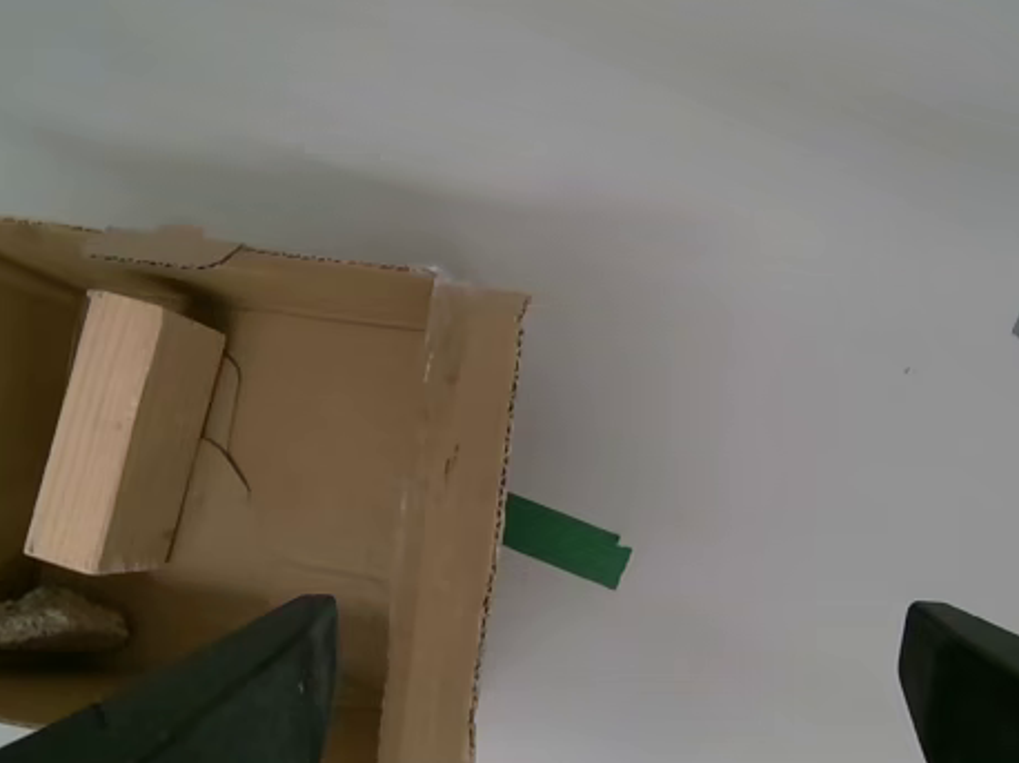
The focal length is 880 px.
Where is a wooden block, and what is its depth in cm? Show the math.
Pixel: (143, 372)
Endpoints: (91, 572), (161, 308)
Apparent span = √((161 - 91)² + (572 - 308)²) = 273 px
Real span ≈ 12.0 cm
Distance = focal length × real span / apparent span = 880 × 12.0 / 273 = 38.7 cm
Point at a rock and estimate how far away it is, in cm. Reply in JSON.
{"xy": [50, 619], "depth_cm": 39.6}
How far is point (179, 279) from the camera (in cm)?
40.4
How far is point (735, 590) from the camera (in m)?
0.414
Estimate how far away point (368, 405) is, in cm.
43.2
